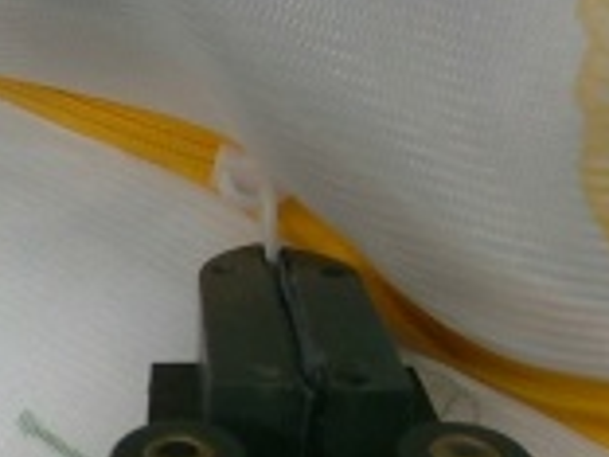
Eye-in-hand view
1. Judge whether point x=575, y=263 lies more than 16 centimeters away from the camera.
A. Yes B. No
B.
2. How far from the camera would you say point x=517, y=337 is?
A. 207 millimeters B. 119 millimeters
B.
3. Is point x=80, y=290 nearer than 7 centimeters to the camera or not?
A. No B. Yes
A.
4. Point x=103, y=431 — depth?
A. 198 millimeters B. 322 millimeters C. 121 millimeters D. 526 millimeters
C.
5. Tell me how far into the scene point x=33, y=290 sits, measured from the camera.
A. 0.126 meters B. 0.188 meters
A.
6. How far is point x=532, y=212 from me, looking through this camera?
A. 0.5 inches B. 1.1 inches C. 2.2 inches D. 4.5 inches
D.
